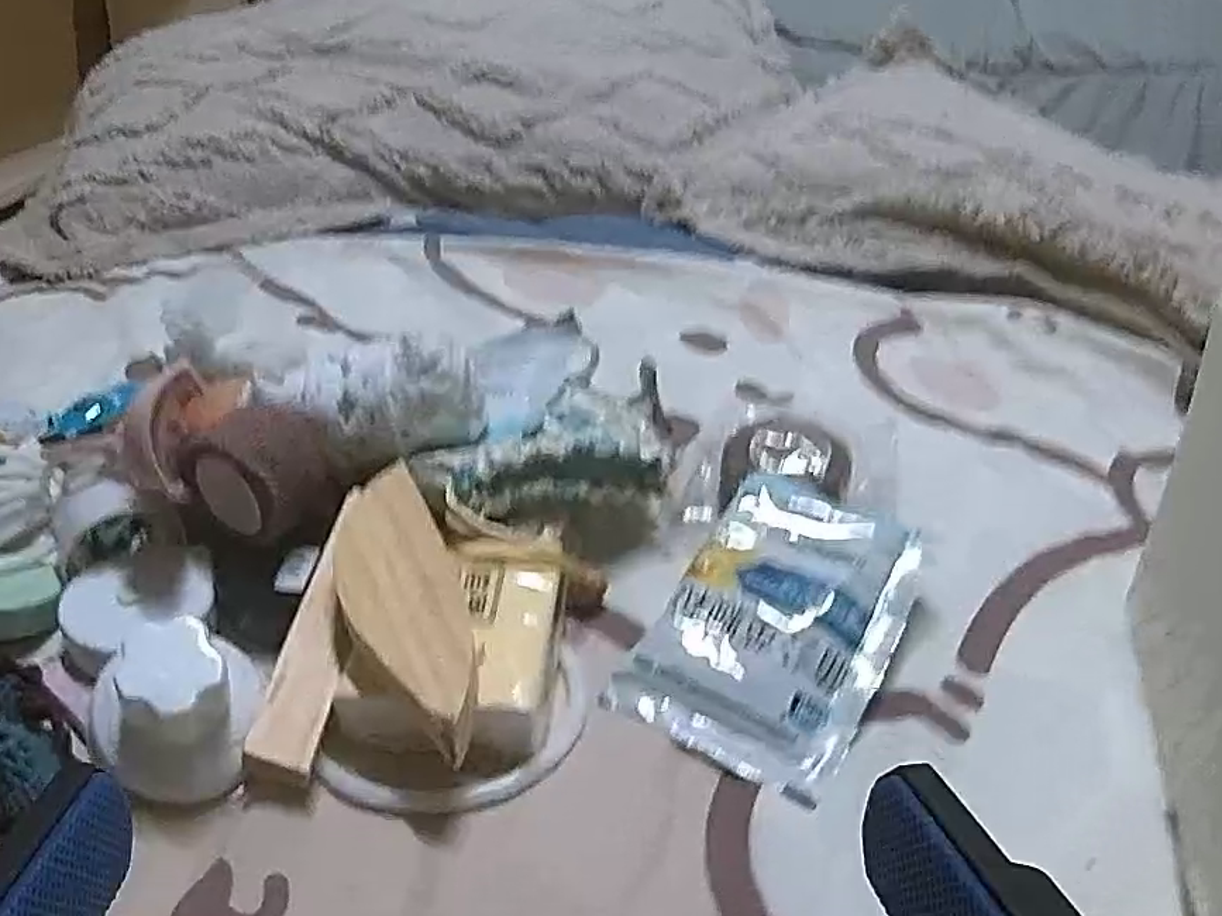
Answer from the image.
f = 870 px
To grasp the wooden block located at (403, 605), the gripper must open about 2.9 cm.
The wooden block located at (403, 605) is at a depth of 21.5 cm.
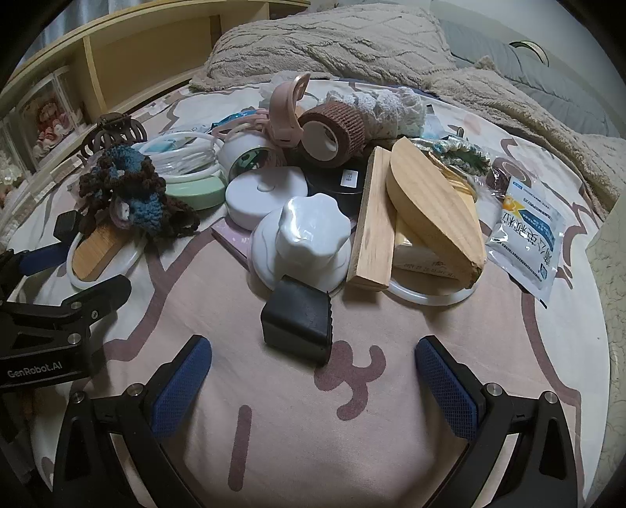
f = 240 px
To grasp the small black block located at (296, 320), the gripper must open about 2.7 cm.
The small black block located at (296, 320) is at a depth of 8.7 cm.
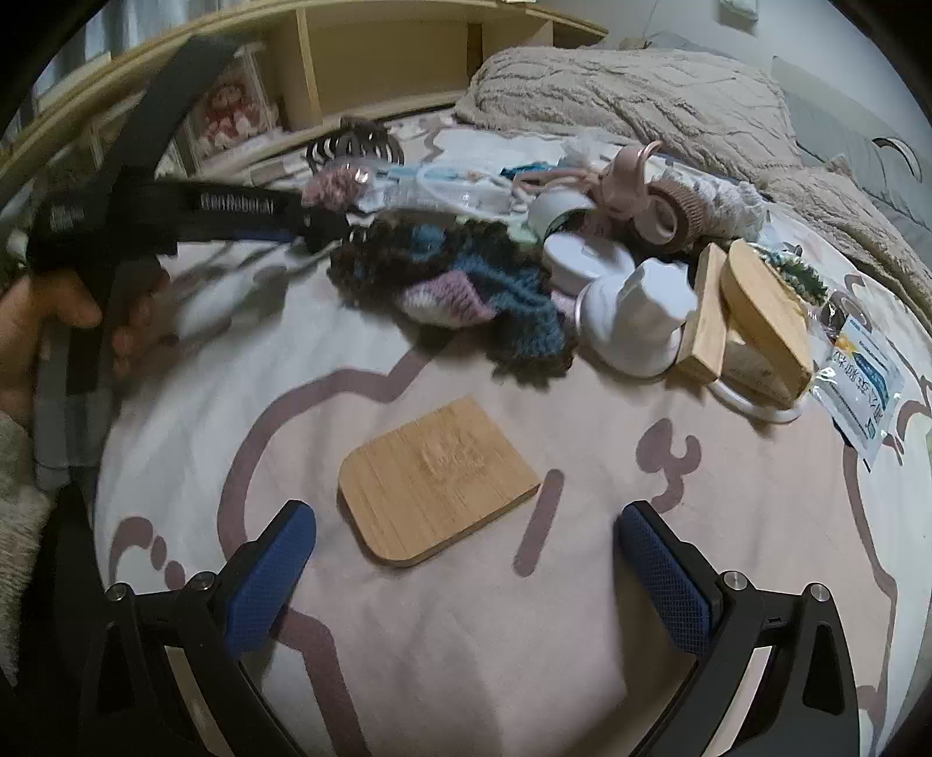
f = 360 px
To grasp the tan cork coaster located at (419, 487), the gripper must open about 5.3 cm.
The tan cork coaster located at (419, 487) is at a depth of 10.4 cm.
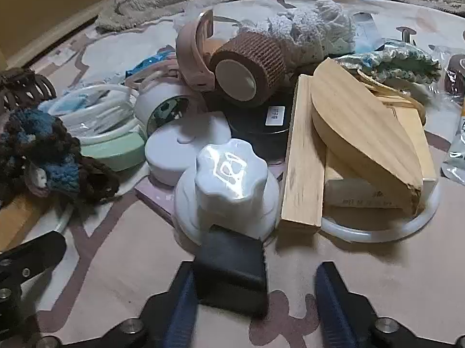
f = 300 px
The small black block is at a depth of 10.5 cm.
